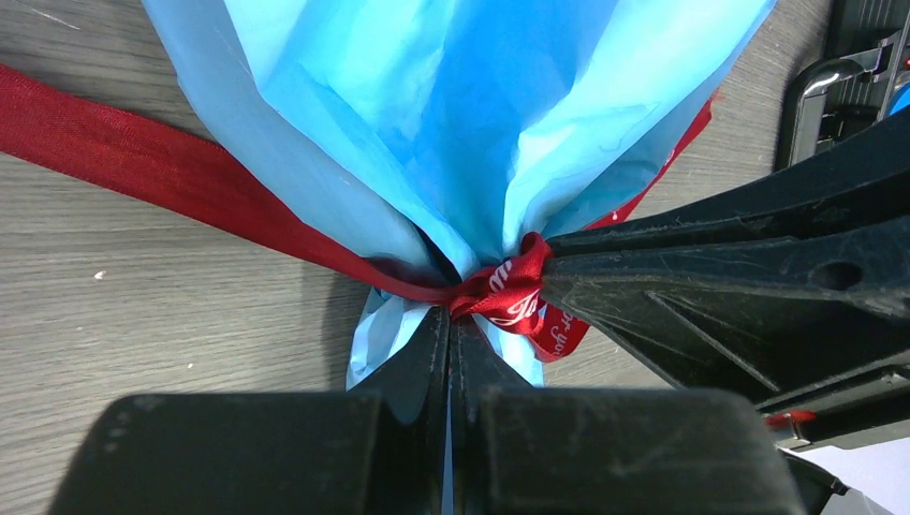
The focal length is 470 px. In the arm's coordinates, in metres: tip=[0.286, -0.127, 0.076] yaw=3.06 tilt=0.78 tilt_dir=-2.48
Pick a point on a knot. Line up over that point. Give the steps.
Knot: at (497, 294)
Going straight down, the gripper lands at: (358, 256)
Error right in the image ≈ 0.009 m
Error up in the image ≈ 0.011 m, after correcting for the viewing angle (in raw pixels, the point is below the landing spot)
Image right, in the arm's axes = (cos(yaw), sin(yaw)) = (cos(3.06), sin(3.06)) = (-0.997, 0.082)
Image up, in the arm's axes = (-sin(yaw), cos(yaw)) = (-0.082, -0.997)
Move = error right × image right + error up × image up = 0.009 × (-0.997, 0.082) + 0.011 × (-0.082, -0.997) = (-0.010, -0.010) m
Goal = tip + move = (0.286, -0.127) + (-0.010, -0.010) = (0.276, -0.137) m
Length of the move = √((-0.010)² + (-0.010)²) = 0.014 m
Lined up already (within 0.02 m)? 0.014 < 0.02, so yes
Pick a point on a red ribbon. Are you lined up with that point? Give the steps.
Red ribbon: at (77, 136)
Going straight down, the gripper lands at: (358, 256)
Error right in the image ≈ -0.082 m
Error up in the image ≈ 0.057 m
Image right, in the arm's axes = (cos(yaw), sin(yaw)) = (cos(3.06), sin(3.06)) = (-0.997, 0.082)
Image up, in the arm's axes = (-sin(yaw), cos(yaw)) = (-0.082, -0.997)
Move = error right × image right + error up × image up = -0.082 × (-0.997, 0.082) + 0.057 × (-0.082, -0.997) = (0.077, -0.064) m
Goal = tip + move = (0.286, -0.127) + (0.077, -0.064) = (0.363, -0.191) m
Length of the move = √(0.077² + (-0.064)²) = 0.100 m
Lined up (within 0.02 m)? 0.100 ≥ 0.02, so no
